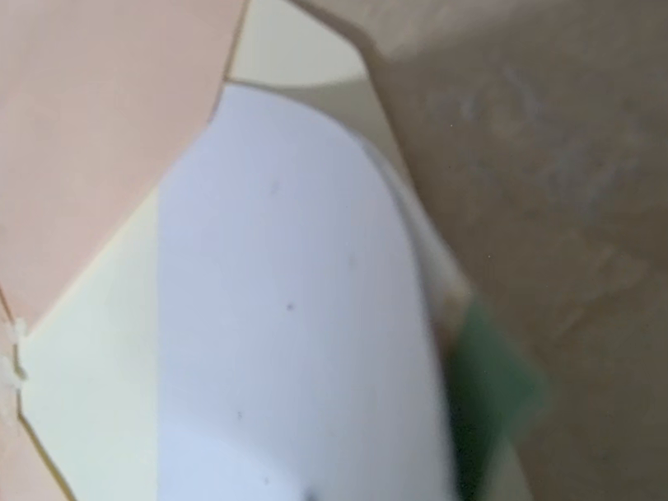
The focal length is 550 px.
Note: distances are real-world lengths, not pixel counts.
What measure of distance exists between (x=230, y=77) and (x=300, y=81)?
0.037 feet

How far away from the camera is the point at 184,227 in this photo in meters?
0.090

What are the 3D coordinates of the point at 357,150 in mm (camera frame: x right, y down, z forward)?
(3, -13, 75)

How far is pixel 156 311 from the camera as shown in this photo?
99 millimetres

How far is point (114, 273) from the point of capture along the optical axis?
0.100 meters

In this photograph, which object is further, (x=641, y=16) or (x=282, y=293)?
(x=282, y=293)

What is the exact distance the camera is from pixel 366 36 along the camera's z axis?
0.071 meters

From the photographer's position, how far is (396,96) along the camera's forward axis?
0.072m

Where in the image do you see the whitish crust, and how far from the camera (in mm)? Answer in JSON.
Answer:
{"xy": [4, 359], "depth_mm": 122}

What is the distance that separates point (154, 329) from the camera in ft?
0.328

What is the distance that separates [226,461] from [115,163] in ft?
0.175

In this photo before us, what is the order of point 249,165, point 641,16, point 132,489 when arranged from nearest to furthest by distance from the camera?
point 641,16 → point 249,165 → point 132,489

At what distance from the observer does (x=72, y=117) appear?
0.306 ft

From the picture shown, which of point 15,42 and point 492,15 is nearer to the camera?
point 492,15

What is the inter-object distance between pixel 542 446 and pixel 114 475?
0.286 feet

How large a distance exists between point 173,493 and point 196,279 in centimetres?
4.6

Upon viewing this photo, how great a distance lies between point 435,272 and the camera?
77 millimetres

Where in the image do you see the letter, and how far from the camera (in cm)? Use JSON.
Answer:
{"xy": [305, 308], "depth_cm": 8.5}

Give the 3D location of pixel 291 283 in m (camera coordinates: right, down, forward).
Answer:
(-0.007, 0.005, 0.085)
